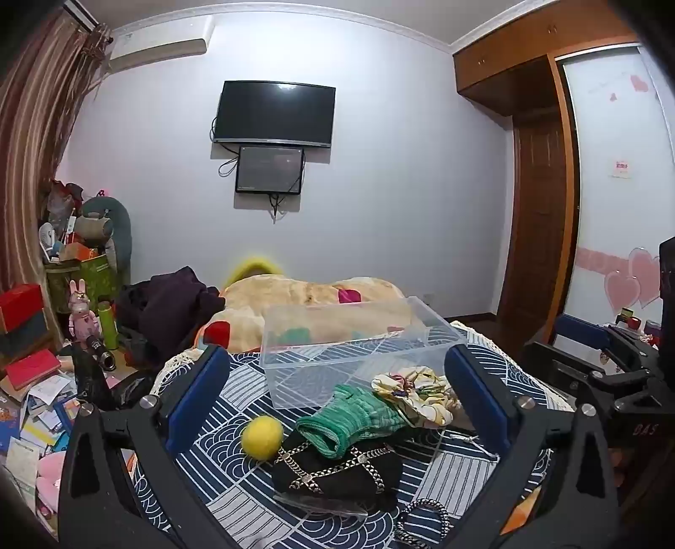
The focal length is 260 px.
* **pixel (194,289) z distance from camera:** 70.1 cm
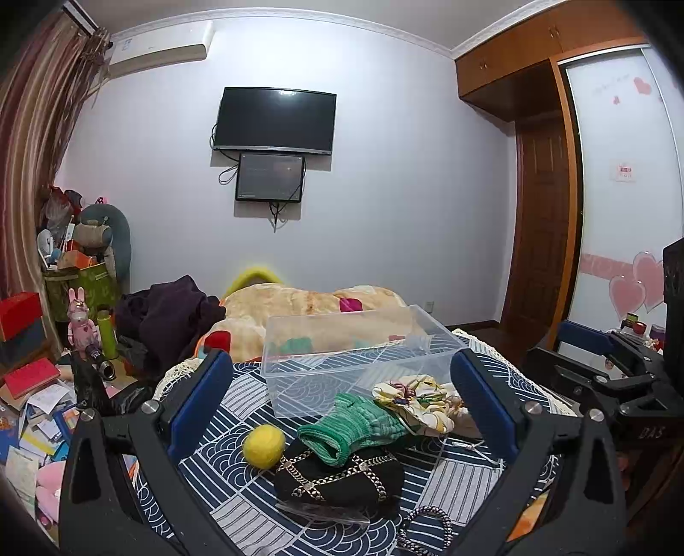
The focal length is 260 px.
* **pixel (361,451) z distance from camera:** 19.0 cm
